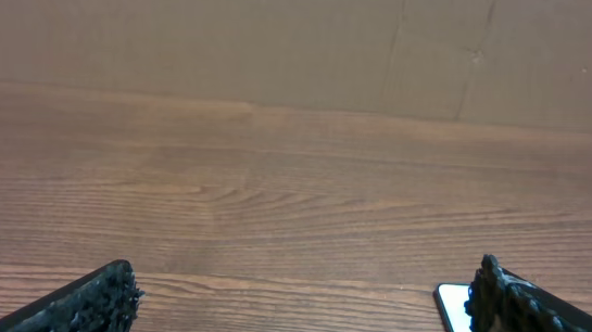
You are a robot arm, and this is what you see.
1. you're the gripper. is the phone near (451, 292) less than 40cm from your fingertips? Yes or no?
Yes.
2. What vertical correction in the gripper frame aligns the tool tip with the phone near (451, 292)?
Down: 16.4cm.
